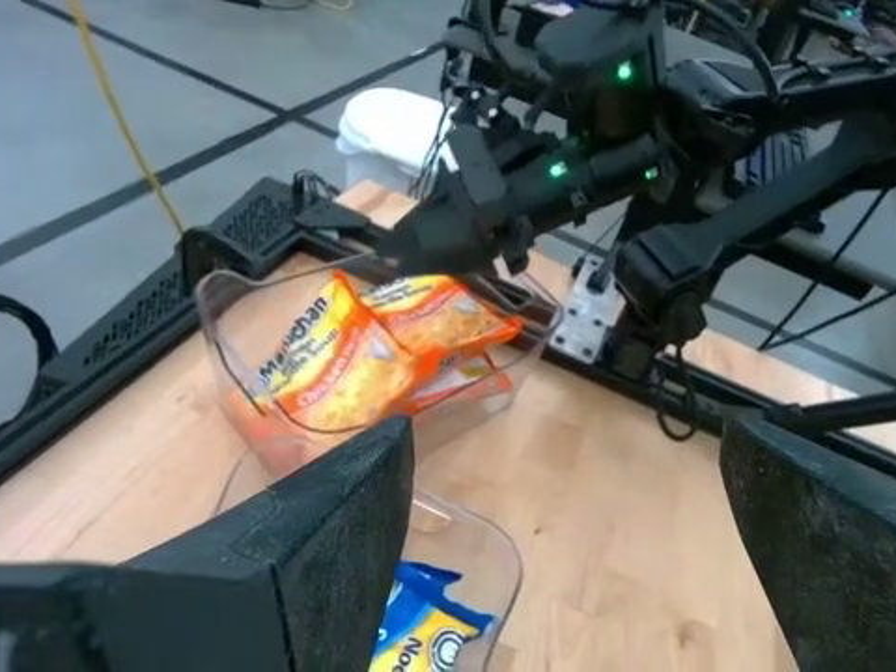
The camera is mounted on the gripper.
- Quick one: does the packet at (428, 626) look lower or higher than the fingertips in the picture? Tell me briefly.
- In the picture, the packet at (428, 626) appears lower than the fingertips.
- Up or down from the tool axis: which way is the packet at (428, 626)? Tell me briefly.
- It's down.
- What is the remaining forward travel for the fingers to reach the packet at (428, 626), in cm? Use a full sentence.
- Along the tool axis, the packet at (428, 626) sits beyond the tool tip by 14.3 cm.
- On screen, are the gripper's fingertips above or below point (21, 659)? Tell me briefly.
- The gripper's fingertips appear above point (21, 659) in the image.
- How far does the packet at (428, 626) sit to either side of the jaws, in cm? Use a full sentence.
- The horizontal offset in the image from the tool tip to the packet at (428, 626) is 5.7 cm to the left.
